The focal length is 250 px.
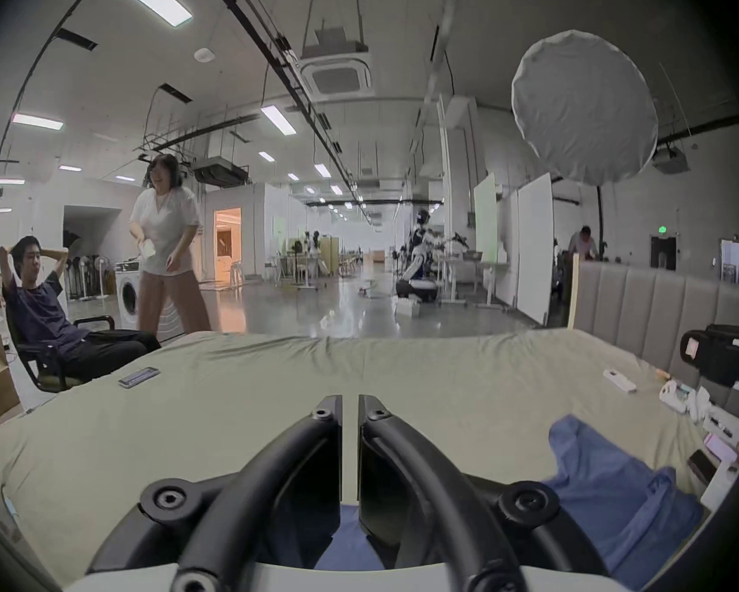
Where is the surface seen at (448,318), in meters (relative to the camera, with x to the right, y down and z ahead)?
(1.036, 0.296, 3.198)

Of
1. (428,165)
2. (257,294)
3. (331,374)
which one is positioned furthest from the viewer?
(428,165)

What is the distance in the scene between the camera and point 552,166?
1.036 metres

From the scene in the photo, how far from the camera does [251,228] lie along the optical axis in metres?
6.555

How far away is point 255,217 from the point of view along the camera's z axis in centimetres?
651.9

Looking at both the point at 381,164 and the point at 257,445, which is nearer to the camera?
the point at 257,445

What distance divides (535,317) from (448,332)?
1246 mm

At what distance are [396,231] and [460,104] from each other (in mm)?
4169

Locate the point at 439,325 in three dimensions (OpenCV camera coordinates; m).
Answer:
(0.829, 0.354, 2.893)

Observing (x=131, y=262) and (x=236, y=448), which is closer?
(x=236, y=448)

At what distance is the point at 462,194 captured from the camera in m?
5.568

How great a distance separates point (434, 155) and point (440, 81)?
9.649 ft

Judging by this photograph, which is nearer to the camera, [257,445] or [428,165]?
[257,445]

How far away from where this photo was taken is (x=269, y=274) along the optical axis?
22.009 feet

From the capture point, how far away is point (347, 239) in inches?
287.21

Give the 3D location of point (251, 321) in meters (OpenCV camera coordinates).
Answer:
(-1.582, 0.348, 3.123)

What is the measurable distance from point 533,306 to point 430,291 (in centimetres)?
168.9

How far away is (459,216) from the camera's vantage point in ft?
18.423

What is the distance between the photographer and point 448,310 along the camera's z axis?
362.2cm

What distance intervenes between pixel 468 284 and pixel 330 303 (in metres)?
3.167

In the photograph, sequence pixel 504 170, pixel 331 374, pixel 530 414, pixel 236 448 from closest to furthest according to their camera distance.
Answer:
pixel 236 448 → pixel 530 414 → pixel 331 374 → pixel 504 170

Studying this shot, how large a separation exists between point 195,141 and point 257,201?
9.104ft

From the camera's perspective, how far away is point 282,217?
23.481 feet
